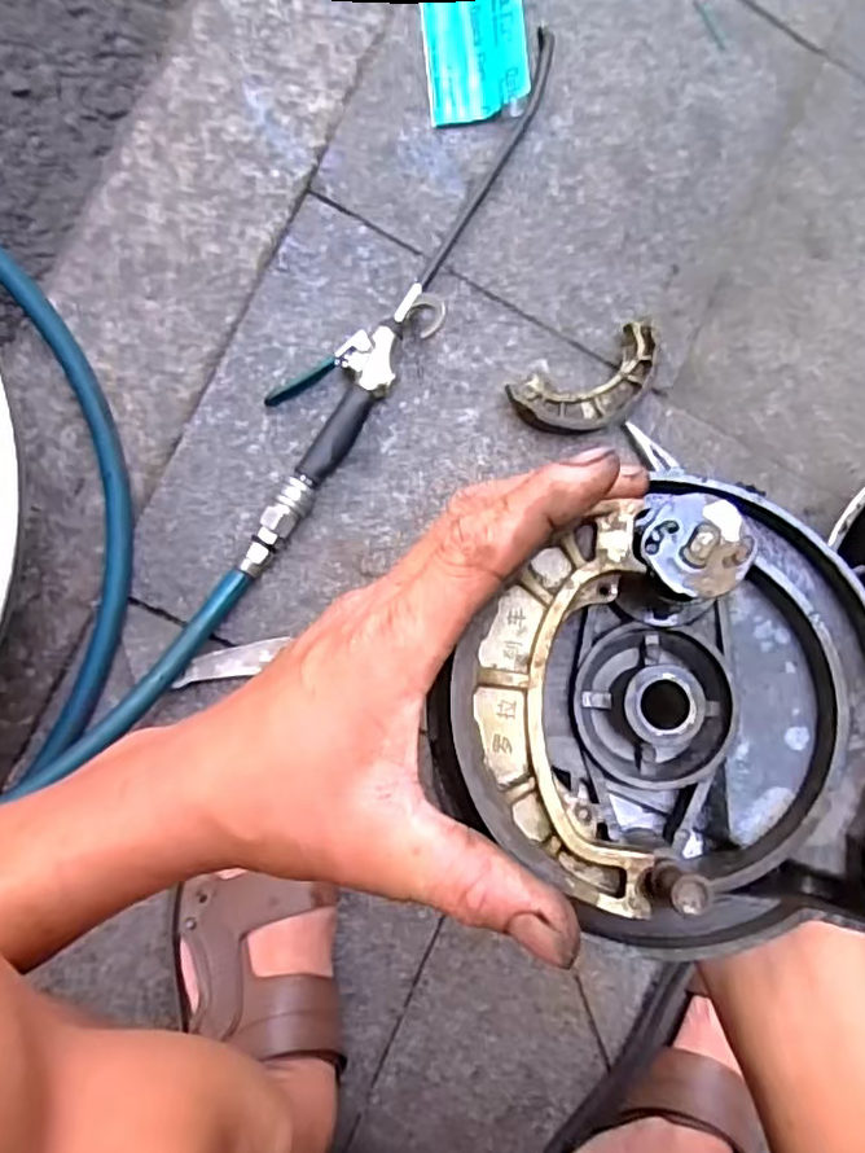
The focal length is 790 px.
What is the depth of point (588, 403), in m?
0.547
